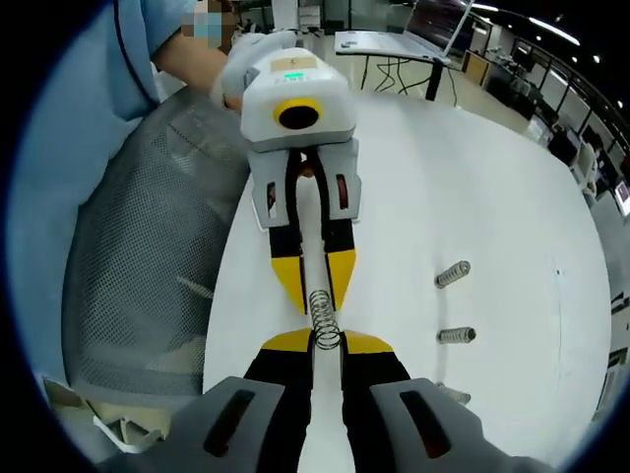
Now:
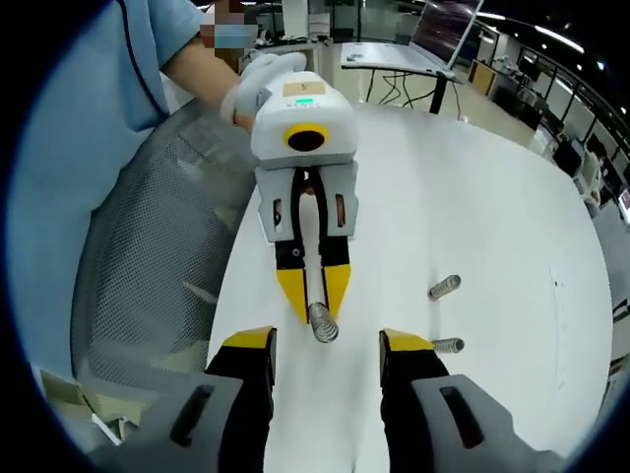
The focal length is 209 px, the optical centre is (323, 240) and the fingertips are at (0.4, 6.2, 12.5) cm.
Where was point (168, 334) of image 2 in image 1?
[164, 332]
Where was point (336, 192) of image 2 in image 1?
[336, 173]
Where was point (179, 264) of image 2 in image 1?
[172, 258]
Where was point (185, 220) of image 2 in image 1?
[177, 211]
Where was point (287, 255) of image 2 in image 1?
[283, 242]
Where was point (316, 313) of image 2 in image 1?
[317, 302]
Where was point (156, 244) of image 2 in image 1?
[146, 238]
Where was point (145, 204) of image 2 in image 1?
[134, 195]
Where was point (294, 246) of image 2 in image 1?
[290, 232]
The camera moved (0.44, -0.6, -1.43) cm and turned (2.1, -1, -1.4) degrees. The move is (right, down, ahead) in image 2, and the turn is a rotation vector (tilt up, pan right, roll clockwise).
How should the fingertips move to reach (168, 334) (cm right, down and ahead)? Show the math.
Match in image 1: (164, 332)
Lens distortion: too large to triangulate
Estimated depth ≈ 19.0 cm
Right of the camera ≈ -19.5 cm
Down from the camera ≈ 11.8 cm
From the fingertips = (right, down, depth) − fingertips = (-19.5, 11.8, 19.0) − (0.4, 6.2, 12.5) = (-19.9, 5.6, 6.5) cm
Between the fingers? no
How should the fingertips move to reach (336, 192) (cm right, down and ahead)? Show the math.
Match in image 1: (336, 173)
Lens distortion: too large to triangulate
Estimated depth ≈ 16.0 cm
Right of the camera = (x − centre x) × depth / focal length = (336 − 323) × 16.0 / 209 = 1.0 cm
Down from the camera = (y − centre y) × depth / focal length = (192 − 240) × 16.0 / 209 = -3.7 cm
From the fingertips = (right, down, depth) − fingertips = (1.0, -3.7, 16.0) − (0.4, 6.2, 12.5) = (0.6, -9.9, 3.5) cm
Between the fingers? no
